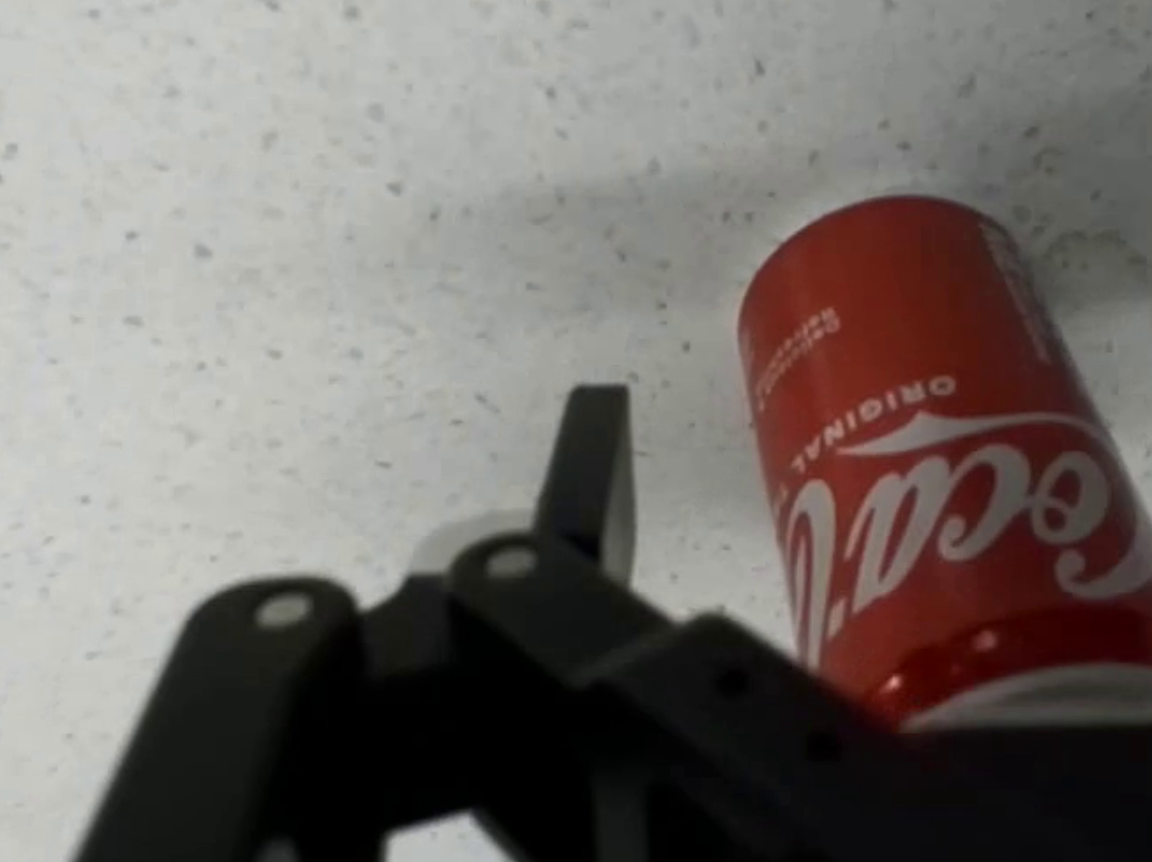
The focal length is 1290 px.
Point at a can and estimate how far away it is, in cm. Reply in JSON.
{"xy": [955, 453], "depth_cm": 17.5}
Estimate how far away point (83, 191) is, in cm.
21.2
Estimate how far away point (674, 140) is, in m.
0.221
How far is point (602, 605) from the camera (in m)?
0.109
